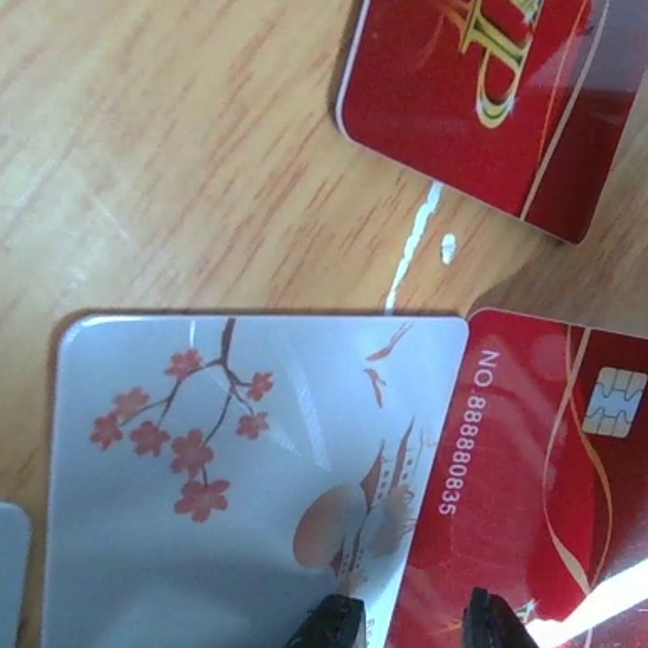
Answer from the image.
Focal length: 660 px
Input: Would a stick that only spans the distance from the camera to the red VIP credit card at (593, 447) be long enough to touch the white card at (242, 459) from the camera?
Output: yes
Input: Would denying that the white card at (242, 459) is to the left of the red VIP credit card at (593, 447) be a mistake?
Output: yes
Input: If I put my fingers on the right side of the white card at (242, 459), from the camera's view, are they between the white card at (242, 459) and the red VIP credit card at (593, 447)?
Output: yes
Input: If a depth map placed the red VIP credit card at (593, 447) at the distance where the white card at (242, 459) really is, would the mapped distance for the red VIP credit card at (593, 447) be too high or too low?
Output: too low
